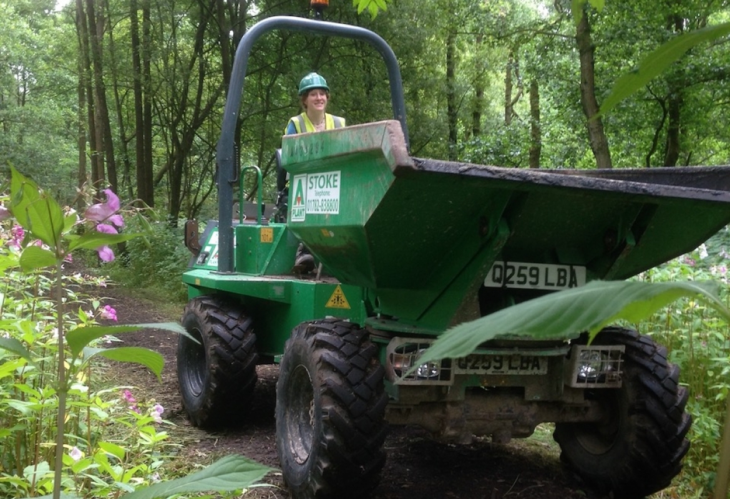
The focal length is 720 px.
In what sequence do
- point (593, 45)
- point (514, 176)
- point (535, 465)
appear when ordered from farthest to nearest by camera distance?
point (593, 45)
point (535, 465)
point (514, 176)

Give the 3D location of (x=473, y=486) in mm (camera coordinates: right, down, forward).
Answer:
(595, 1301, 3938)

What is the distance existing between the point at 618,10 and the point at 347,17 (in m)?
5.26

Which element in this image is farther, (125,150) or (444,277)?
(125,150)

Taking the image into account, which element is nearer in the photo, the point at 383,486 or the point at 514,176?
the point at 514,176

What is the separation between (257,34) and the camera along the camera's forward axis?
484 cm

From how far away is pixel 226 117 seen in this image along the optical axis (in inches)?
188

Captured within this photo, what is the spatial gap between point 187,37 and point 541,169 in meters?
16.3

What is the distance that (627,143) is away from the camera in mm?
16125

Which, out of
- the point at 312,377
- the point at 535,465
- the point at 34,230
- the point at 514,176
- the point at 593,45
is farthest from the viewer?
the point at 593,45

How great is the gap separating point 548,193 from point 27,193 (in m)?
2.38

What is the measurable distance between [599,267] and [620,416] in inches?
32.3

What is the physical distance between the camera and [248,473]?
109 centimetres

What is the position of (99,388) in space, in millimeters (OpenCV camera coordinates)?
(-1779, 934, 4801)

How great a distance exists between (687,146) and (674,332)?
11.8m

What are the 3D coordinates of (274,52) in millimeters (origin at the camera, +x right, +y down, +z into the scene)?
(-1964, -4302, 15609)

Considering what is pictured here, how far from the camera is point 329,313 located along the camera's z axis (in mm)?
4301

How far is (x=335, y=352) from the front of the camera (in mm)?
3369

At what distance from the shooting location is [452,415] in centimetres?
346

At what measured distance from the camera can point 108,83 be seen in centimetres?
1731

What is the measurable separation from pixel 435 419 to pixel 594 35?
38.1 ft

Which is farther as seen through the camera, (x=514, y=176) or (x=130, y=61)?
(x=130, y=61)

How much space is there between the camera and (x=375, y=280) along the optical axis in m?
3.45
